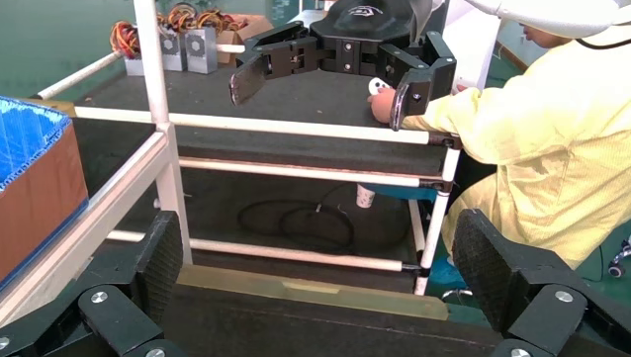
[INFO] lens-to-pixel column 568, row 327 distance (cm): 9.2
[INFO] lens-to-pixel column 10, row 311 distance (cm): 30.5
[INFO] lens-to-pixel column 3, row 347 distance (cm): 8.4
